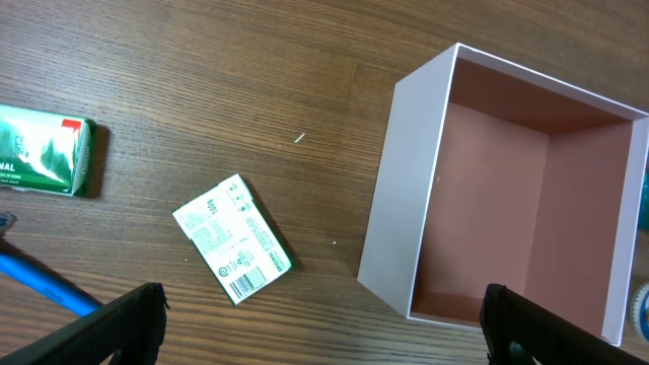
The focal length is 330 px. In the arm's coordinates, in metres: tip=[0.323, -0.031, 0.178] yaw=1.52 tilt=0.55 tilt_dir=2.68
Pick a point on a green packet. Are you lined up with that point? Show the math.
Green packet: at (46, 156)
Going straight down, the gripper lands at: (273, 235)
Gap right in the picture: about -0.154 m
Gap up in the picture: about 0.055 m
Picture right, in the arm's axes = (cos(yaw), sin(yaw)) = (cos(1.52), sin(1.52)) = (0.051, 0.999)
Picture up, in the arm's axes = (-sin(yaw), cos(yaw)) = (-0.999, 0.051)
Move = gap right * picture right + gap up * picture up = -0.154 * (0.051, 0.999) + 0.055 * (-0.999, 0.051) = (-0.063, -0.151) m
Goal = tip + move = (0.323, -0.031) + (-0.063, -0.151) = (0.260, -0.182) m
Length of the move = sqrt((-0.063)^2 + (-0.151)^2) = 0.164 m
Lined up (within 0.02 m)? 0.164 >= 0.02, so no
